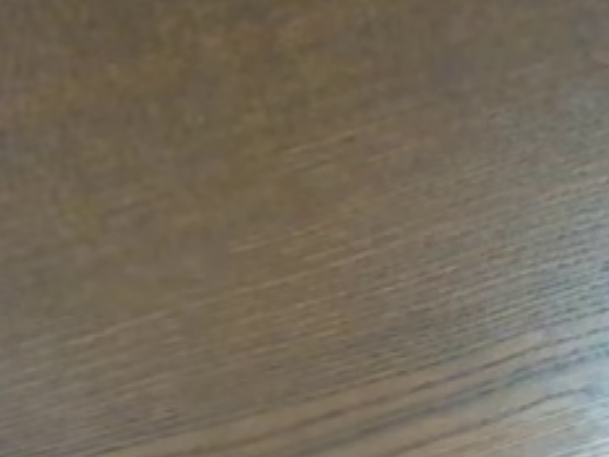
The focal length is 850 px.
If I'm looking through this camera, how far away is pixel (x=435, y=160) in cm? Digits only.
25.1

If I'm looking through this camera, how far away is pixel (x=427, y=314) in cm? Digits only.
26.4

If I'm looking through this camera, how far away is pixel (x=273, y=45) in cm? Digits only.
24.6

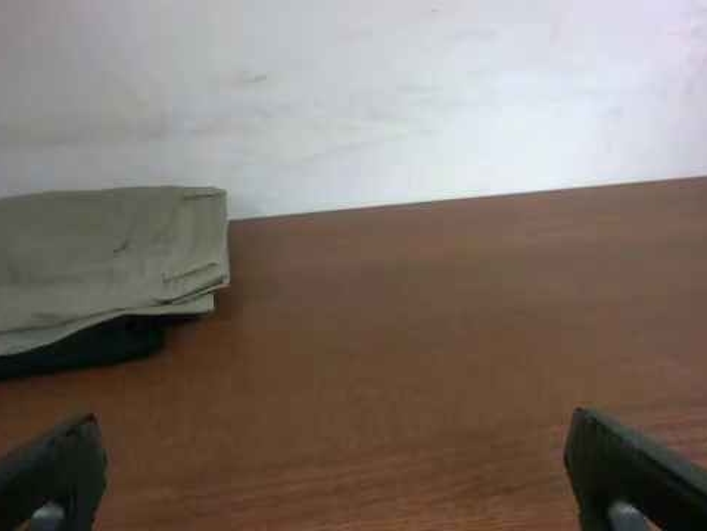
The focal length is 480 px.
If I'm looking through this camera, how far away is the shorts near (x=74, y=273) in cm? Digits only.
41.0

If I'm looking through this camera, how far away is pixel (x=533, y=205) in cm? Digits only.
61.2

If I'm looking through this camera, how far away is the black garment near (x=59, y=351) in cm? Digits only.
37.8

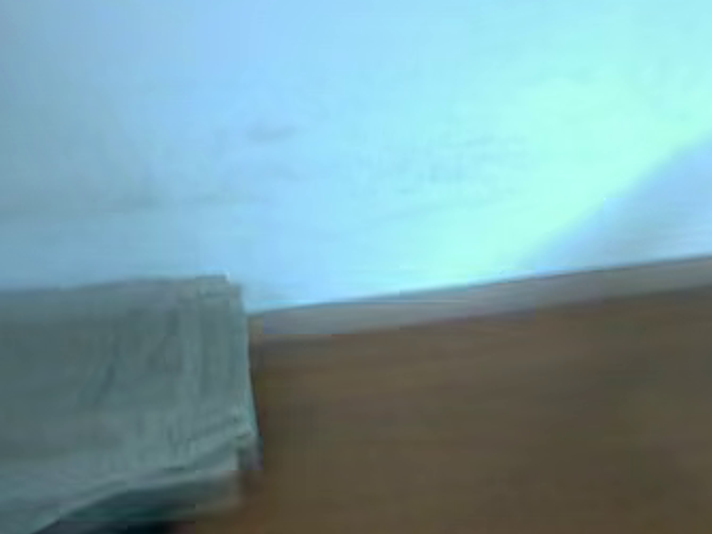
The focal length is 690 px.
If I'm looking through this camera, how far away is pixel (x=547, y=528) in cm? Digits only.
41.8

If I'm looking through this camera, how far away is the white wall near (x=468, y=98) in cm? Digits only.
60.3

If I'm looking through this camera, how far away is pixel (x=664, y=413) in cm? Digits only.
49.2

